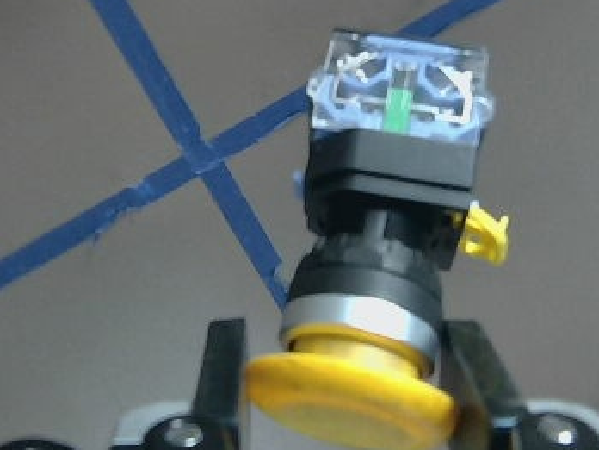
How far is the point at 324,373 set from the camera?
133 mm

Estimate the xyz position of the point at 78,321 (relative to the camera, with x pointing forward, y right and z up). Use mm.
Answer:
(285, -78, -34)

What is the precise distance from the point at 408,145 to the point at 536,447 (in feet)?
0.205

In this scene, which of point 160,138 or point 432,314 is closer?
point 432,314

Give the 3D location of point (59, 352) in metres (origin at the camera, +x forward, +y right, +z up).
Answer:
(0.289, -0.086, -0.045)

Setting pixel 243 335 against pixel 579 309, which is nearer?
pixel 243 335

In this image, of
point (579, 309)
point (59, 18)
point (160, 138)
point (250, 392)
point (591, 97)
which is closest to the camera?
point (250, 392)

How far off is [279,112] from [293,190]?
3.0 centimetres

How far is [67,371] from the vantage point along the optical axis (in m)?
0.294

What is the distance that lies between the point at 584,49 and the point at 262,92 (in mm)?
125

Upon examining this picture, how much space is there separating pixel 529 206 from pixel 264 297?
0.113 metres

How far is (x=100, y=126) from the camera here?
25.6 centimetres

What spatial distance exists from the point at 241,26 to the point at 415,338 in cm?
14.8

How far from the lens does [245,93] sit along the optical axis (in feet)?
0.874

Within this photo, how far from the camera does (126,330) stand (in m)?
0.293

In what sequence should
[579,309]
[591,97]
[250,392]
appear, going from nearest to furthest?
1. [250,392]
2. [591,97]
3. [579,309]

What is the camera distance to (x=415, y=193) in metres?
0.149

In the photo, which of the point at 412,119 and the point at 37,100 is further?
the point at 37,100

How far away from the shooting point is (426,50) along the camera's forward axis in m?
0.164

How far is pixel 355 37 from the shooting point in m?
0.166

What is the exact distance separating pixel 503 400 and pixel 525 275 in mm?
224

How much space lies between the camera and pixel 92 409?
30.4 cm

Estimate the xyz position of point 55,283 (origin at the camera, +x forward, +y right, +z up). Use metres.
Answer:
(0.276, -0.083, -0.020)
